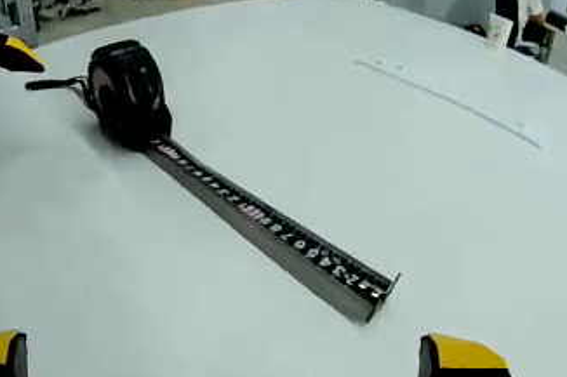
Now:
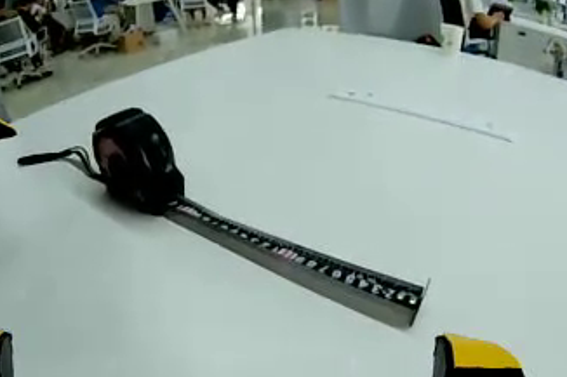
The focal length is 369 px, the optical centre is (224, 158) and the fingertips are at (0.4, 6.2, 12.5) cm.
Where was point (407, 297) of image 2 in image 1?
[370, 288]
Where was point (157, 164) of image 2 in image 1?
[144, 99]
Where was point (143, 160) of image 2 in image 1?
[128, 93]
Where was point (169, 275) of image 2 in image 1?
[136, 215]
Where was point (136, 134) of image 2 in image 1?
[127, 66]
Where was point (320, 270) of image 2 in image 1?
[283, 236]
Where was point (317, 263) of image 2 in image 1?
[282, 228]
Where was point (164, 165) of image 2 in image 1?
[151, 102]
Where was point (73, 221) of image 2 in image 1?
[58, 147]
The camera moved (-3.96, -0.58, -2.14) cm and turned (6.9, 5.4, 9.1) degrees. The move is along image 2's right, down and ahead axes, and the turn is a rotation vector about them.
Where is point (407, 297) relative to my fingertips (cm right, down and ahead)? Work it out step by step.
Match in image 1: (370, 288)
Lens distortion: too large to triangulate
Estimated depth ≈ 19.7 cm
Right of the camera ≈ 11.3 cm
Down from the camera ≈ 8.6 cm
Offset = (right, down, depth) - fingertips = (11.3, 8.6, 19.7) - (0.4, 6.2, 12.5) = (10.9, 2.4, 7.2) cm
Between the fingers? no
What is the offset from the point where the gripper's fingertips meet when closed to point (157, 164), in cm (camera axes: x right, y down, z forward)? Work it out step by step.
Match in image 1: (144, 99)
Lens distortion: small
Without the rotation = (144, 99) rotated by (-6.9, -5.4, -9.1) degrees = (103, 159)
Parallax in x = 103 - 157 = -54 px
Pixels from centre = 103 - 224 = -121 px
Depth = (focal length · move right - pixels from centre · move ahead) / parallax = (369 · (-3.96) - (-121) · (-2.14)) / (-54) = (-1461.24 - 258.94) / (-54) = -1720.18 / (-54) = 31.9 cm
Right of the camera = (x - centre x) · depth / focal length = (157 - 224) · 31.9 / 369 = -5.8 cm
Down from the camera = (y - centre y) · depth / focal length = (164 - 158) · 31.9 / 369 = 0.5 cm
Offset = (right, down, depth) - fingertips = (-5.8, 0.5, 31.9) - (0.4, 6.2, 12.5) = (-6.2, -5.7, 19.4) cm
Between the fingers? no
